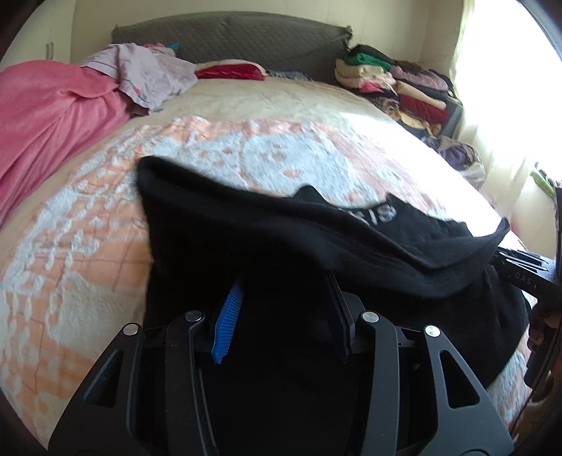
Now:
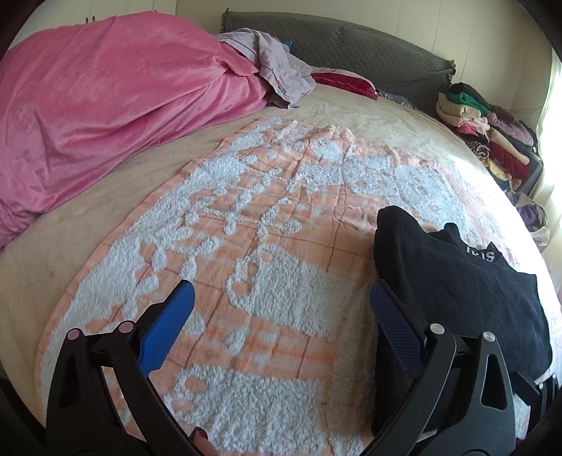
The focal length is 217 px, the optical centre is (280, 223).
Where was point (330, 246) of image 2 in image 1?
[120, 260]
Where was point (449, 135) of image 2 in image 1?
[348, 97]
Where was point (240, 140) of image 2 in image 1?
[84, 167]
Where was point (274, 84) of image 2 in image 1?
[133, 94]
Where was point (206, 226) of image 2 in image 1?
[36, 266]
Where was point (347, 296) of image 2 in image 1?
[130, 318]
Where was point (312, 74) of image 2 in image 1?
[195, 72]
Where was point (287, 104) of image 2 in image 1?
[147, 110]
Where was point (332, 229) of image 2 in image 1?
[126, 240]
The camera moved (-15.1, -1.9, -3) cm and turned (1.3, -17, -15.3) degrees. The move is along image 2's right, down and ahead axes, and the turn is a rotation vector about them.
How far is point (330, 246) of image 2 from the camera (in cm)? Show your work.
Same point in image 1: (120, 260)
Lens distortion: too large to triangulate
Depth: about 22.2 cm
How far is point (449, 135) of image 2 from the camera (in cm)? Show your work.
Same point in image 1: (348, 97)
Lens distortion: too large to triangulate
Depth: about 90.9 cm
